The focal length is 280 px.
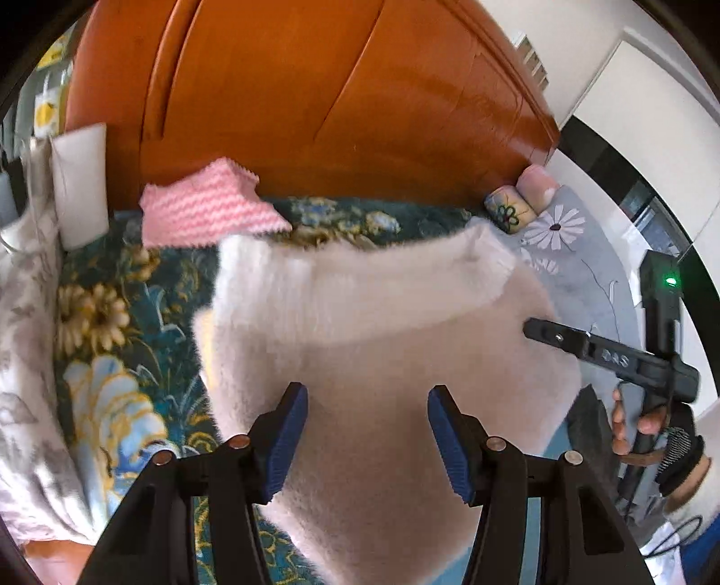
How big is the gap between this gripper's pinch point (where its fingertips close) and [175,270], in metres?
0.28

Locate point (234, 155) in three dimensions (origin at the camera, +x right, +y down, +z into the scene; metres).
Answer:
(-0.206, -0.257, 0.352)

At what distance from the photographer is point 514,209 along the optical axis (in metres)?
0.85

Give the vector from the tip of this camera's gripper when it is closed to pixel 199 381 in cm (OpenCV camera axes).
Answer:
(-15.8, 2.9, 9.7)

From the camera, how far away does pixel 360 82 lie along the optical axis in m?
0.34

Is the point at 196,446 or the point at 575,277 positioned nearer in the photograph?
the point at 196,446

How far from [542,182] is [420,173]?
55.7cm

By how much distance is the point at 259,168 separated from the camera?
1.322 feet

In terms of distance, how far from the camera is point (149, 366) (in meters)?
0.20

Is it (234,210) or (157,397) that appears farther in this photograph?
(234,210)

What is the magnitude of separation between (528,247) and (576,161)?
956 millimetres

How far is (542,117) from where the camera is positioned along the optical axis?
0.63 m

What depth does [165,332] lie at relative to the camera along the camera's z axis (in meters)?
0.23

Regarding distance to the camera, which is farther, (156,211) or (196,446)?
(156,211)

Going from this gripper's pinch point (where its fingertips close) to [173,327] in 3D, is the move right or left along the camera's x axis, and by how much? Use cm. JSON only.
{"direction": "left", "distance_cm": 19.9}

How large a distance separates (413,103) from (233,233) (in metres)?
0.43

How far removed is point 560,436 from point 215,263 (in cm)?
70.4

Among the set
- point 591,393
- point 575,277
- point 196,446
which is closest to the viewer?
point 196,446

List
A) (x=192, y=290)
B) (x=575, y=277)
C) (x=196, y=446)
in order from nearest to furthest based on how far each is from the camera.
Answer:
(x=196, y=446), (x=192, y=290), (x=575, y=277)

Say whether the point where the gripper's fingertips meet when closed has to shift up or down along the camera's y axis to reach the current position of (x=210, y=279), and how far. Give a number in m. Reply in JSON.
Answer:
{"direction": "up", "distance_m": 0.078}

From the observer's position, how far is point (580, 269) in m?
0.70

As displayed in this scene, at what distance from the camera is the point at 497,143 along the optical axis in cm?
65.7

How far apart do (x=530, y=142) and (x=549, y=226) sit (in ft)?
1.10

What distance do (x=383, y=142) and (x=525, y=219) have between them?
0.64 m

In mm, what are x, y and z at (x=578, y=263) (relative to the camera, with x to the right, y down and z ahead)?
(722, -175, 709)

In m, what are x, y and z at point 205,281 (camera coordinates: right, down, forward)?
(-0.189, -0.041, 0.291)

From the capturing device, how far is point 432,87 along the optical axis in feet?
1.32
